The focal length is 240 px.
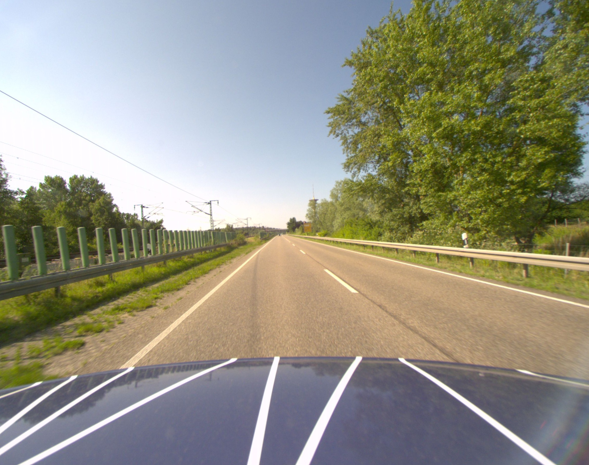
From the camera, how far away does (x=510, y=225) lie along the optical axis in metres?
14.7

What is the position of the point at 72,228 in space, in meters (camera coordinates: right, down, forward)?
(-43.56, -0.70, 44.50)

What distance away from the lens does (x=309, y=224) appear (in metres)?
70.8

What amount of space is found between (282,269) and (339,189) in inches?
1714

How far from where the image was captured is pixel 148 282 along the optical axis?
8662 millimetres

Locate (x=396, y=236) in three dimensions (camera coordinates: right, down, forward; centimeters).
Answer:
(970, 43, 2420)

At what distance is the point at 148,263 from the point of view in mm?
9793

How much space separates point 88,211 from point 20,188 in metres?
33.7

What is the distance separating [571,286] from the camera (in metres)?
7.49

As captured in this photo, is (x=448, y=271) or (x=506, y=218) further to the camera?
(x=506, y=218)

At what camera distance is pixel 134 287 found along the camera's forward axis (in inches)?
302

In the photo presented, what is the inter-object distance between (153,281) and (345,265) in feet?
27.8

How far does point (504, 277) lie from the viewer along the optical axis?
886cm

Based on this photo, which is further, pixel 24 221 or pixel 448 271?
pixel 24 221

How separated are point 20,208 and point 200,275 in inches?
1897

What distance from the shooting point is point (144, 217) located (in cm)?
4244

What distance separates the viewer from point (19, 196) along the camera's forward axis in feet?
105

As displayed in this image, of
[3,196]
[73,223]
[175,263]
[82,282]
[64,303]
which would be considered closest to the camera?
[64,303]

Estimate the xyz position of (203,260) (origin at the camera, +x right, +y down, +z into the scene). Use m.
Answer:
(-6.09, 1.87, 15.60)

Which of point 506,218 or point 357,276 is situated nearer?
point 357,276

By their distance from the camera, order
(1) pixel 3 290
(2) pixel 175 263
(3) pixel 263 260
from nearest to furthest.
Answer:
(1) pixel 3 290, (2) pixel 175 263, (3) pixel 263 260

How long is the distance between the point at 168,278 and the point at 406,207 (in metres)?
21.9

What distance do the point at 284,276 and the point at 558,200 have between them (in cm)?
3231
